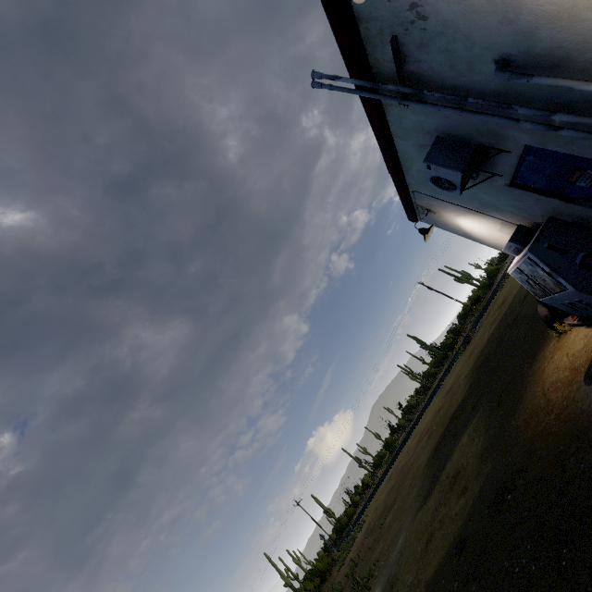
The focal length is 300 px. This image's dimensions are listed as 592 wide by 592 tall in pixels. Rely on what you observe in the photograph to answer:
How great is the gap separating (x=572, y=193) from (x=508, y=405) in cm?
626

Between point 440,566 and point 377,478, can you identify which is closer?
point 440,566

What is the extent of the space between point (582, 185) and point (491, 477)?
588 centimetres

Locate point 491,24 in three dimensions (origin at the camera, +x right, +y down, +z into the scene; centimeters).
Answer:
(155, -215, 235)

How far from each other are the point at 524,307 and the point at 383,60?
13.7m

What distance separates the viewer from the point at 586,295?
4398 millimetres

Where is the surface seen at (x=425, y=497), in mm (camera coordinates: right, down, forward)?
(4854, 7514, 11055)

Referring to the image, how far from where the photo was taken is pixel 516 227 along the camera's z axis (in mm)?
5656

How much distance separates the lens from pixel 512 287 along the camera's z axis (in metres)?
20.1

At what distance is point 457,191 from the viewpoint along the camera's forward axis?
14.5ft

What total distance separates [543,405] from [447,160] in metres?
5.15

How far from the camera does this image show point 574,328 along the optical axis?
6.18 meters

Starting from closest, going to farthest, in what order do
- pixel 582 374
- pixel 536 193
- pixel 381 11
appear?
pixel 381 11 < pixel 536 193 < pixel 582 374

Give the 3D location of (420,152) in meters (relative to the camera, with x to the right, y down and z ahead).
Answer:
(2.00, -2.32, 4.77)

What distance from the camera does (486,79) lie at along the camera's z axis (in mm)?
2850

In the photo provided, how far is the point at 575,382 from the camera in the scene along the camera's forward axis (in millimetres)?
4957

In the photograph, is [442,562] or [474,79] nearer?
[474,79]

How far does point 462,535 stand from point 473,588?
1.97 meters

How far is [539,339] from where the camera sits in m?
8.31

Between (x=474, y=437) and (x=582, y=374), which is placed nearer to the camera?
(x=582, y=374)

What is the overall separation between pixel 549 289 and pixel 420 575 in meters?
7.52

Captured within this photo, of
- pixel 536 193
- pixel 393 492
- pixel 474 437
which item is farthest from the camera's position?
pixel 393 492

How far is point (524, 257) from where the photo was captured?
16.6 ft
